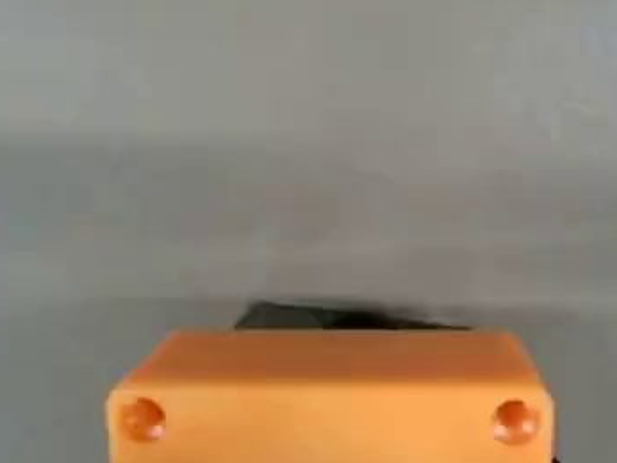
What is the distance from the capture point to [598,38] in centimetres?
17.9

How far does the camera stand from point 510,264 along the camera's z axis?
191 mm

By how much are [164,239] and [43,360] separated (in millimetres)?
52

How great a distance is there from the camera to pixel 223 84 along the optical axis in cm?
19.2

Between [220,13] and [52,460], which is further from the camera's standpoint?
[52,460]

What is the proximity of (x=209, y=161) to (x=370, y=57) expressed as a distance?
0.171ft

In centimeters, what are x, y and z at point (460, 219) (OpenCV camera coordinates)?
(4.3, -0.3, 19.0)

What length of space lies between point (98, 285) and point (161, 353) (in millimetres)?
75

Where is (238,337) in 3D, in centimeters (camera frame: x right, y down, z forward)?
(-1.4, 2.2, 14.6)

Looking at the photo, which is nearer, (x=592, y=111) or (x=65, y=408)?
(x=592, y=111)

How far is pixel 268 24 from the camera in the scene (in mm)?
188

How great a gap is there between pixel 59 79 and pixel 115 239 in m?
0.046

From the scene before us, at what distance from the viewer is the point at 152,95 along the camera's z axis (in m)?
0.194

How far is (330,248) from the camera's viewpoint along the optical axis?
7.68 inches

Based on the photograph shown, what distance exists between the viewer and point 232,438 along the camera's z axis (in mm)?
117

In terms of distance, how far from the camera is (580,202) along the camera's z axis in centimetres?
18.6
